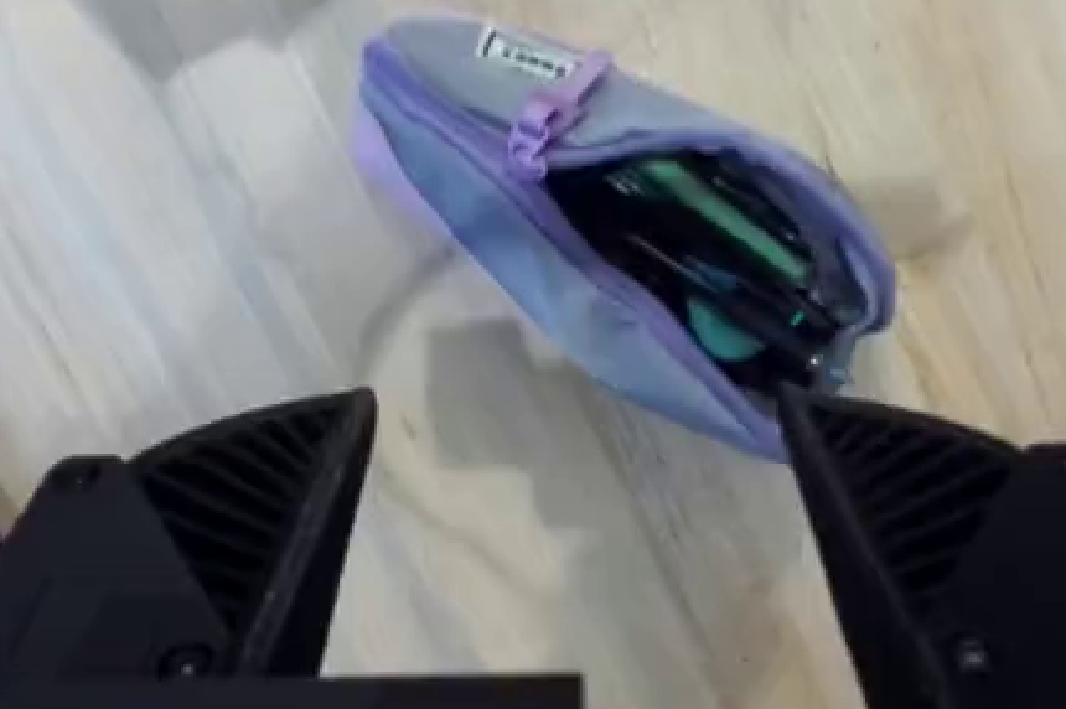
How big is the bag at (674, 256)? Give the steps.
Actual span ~ 20.0 cm
Edges: (359, 94), (851, 347)
Apparent span = sqrt((851 - 359)**2 + (347 - 94)**2) = 553 px
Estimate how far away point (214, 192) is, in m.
0.387
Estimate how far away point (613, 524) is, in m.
0.408
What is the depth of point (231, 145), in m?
0.383
